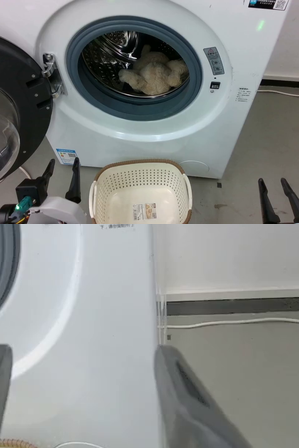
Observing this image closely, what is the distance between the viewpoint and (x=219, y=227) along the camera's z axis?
2.834ft

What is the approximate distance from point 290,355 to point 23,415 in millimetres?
613

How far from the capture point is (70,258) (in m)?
0.352

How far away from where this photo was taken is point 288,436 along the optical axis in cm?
68.6

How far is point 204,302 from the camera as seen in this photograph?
972mm

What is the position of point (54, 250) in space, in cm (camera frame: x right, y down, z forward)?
(-9.5, -8.7, 34.9)

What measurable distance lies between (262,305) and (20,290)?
721 millimetres

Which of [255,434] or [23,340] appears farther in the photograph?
[255,434]

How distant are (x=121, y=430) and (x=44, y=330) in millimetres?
172

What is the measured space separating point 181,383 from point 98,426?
398mm

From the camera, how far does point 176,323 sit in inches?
38.82

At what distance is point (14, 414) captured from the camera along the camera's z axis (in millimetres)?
470

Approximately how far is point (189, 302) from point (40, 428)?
592 millimetres

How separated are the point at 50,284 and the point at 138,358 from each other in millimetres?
125

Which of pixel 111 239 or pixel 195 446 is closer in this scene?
pixel 195 446

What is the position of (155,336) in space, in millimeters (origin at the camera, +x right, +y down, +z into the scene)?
(4, 0, 385)

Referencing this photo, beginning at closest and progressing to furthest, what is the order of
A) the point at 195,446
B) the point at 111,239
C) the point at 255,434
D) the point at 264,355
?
the point at 195,446, the point at 111,239, the point at 255,434, the point at 264,355

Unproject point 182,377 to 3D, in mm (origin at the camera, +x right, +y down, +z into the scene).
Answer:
(8, 11, 100)

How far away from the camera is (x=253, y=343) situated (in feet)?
2.941

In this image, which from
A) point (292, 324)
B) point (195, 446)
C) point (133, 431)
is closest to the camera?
point (195, 446)

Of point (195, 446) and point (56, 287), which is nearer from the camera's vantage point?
point (195, 446)

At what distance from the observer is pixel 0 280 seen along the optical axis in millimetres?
370

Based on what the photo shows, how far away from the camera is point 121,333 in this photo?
0.381m
